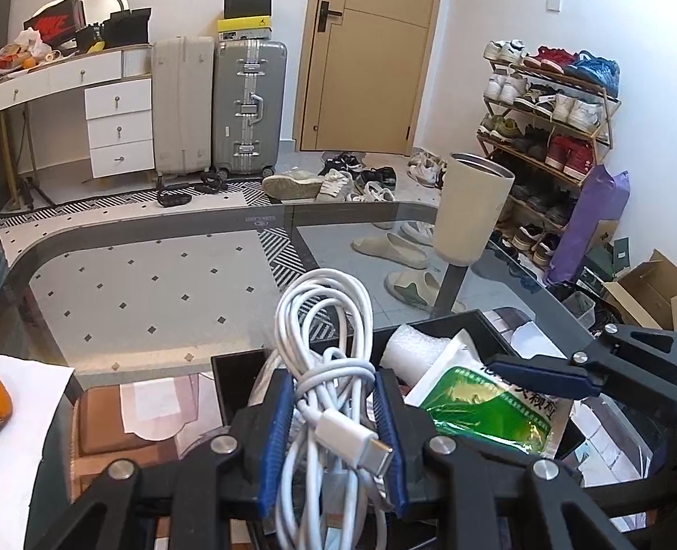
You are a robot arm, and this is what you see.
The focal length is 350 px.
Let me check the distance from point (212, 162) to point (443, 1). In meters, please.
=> Approximately 1.99 metres
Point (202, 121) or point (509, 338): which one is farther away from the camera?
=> Point (202, 121)
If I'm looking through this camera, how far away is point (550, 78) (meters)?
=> Approximately 1.18 metres
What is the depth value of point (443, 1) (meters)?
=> Approximately 1.83 metres
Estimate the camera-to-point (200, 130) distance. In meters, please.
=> Approximately 1.50 metres
